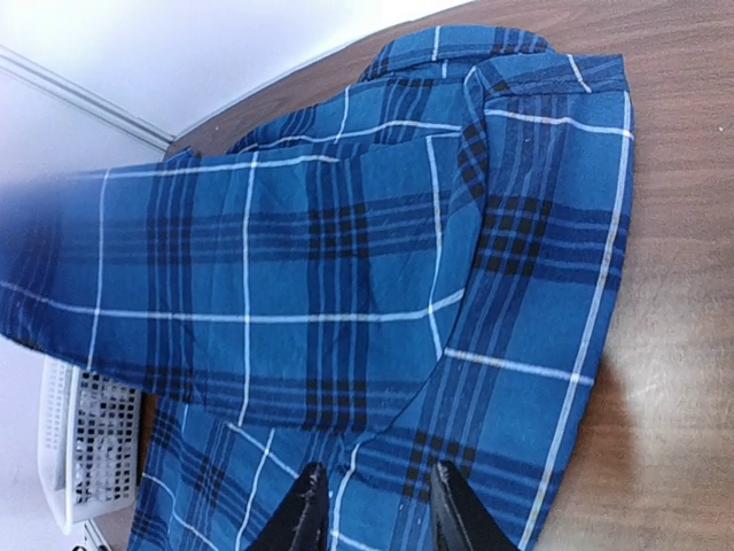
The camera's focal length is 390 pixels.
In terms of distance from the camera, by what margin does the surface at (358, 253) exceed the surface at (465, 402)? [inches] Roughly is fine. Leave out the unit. 2
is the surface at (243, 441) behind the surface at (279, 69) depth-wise No
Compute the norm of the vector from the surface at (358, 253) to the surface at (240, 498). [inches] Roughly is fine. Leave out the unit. 9
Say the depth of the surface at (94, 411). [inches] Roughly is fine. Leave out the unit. 13
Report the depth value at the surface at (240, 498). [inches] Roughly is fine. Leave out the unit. 10
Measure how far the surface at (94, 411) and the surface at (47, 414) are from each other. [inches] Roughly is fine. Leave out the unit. 2
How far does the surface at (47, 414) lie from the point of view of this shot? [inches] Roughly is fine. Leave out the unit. 12
